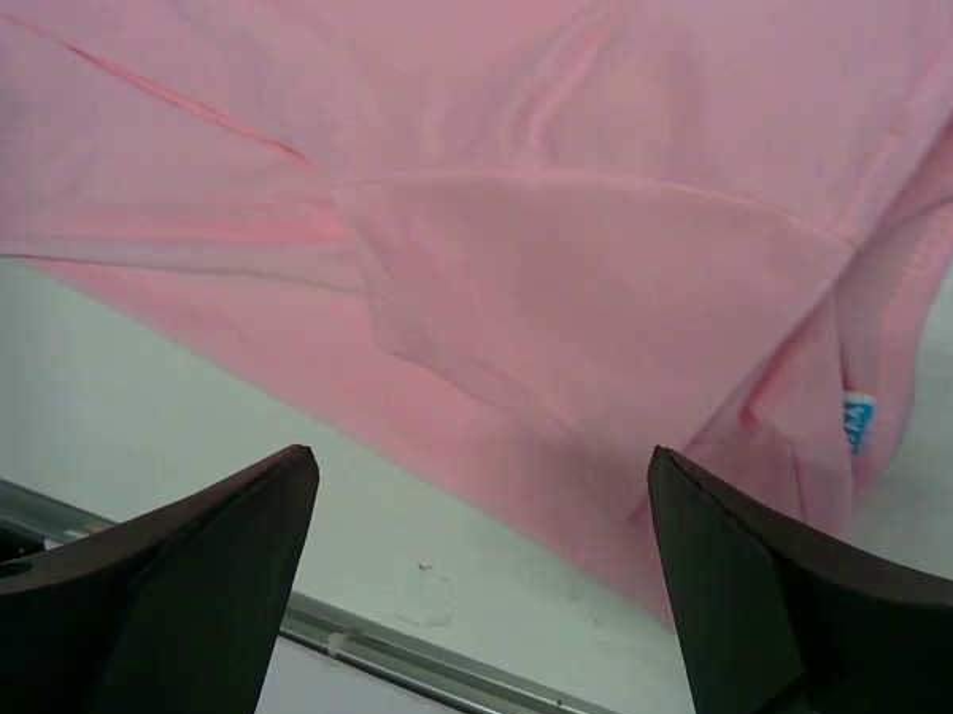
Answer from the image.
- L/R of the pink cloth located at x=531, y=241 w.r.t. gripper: Right
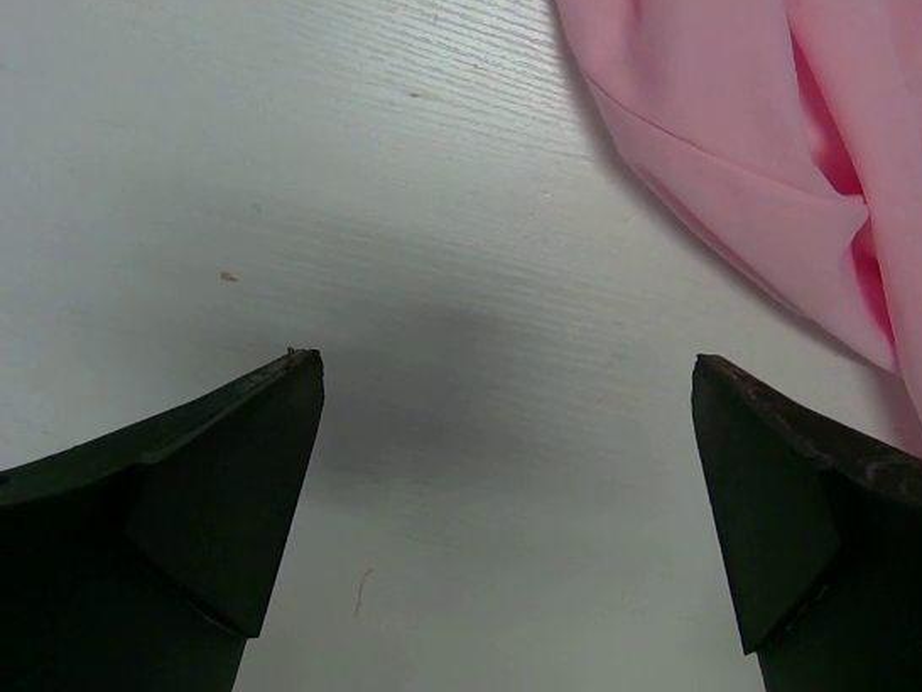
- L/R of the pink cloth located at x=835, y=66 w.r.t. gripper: Right
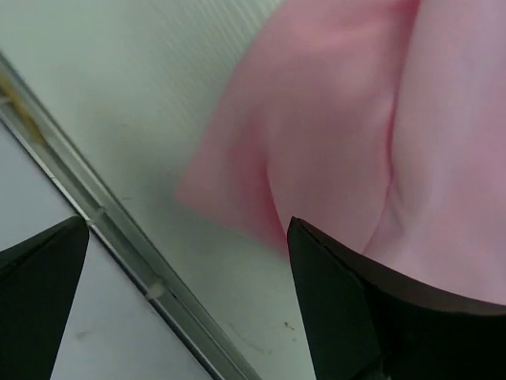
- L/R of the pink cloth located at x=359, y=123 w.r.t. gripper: Right
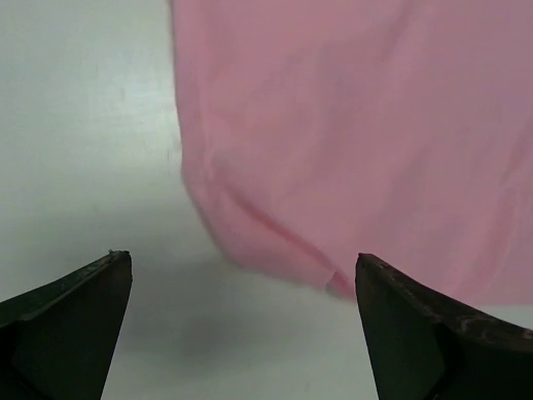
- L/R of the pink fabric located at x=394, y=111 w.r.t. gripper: Right
